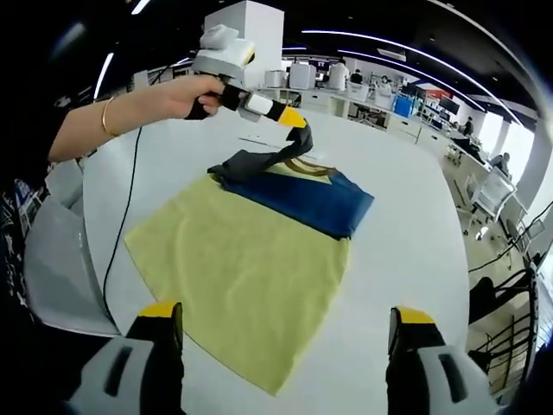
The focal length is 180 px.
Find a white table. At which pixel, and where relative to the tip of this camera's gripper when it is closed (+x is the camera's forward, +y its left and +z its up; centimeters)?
[415,242], offset (14.8, -23.6, 1.6)

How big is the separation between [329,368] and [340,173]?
0.39m

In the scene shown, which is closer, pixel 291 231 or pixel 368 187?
pixel 291 231

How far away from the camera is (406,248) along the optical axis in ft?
0.88

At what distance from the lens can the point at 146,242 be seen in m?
0.25

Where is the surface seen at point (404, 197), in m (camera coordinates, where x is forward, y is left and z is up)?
(0.372, -0.297, 0.059)

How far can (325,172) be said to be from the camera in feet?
1.33

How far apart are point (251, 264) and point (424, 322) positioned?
215 millimetres

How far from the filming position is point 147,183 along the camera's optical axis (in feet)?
1.25

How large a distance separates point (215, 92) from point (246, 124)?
59.3 centimetres

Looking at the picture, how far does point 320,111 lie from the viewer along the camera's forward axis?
6.561 feet

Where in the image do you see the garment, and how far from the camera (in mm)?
[251,259], 248 mm

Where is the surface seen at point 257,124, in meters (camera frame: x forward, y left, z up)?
(0.682, 0.112, 0.407)

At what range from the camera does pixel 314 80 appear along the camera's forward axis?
6.375 ft

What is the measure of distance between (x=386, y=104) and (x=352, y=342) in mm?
2405

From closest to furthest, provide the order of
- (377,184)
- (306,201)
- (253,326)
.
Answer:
(253,326)
(306,201)
(377,184)

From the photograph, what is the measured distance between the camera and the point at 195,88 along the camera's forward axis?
0.15m

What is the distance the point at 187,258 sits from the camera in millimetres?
241

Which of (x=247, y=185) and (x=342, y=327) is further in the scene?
(x=247, y=185)
